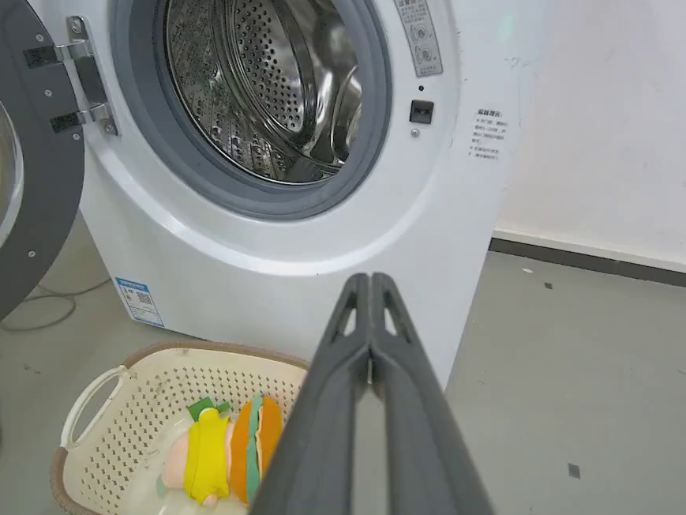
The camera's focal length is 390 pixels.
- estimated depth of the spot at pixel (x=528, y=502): 52.8cm
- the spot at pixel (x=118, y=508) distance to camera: 49.9cm
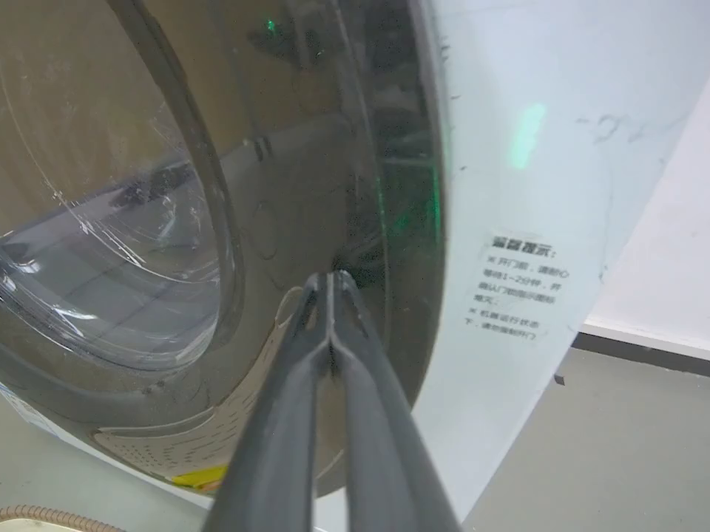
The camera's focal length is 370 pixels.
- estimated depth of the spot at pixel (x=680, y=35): 9.7cm
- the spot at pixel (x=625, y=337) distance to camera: 74.5cm
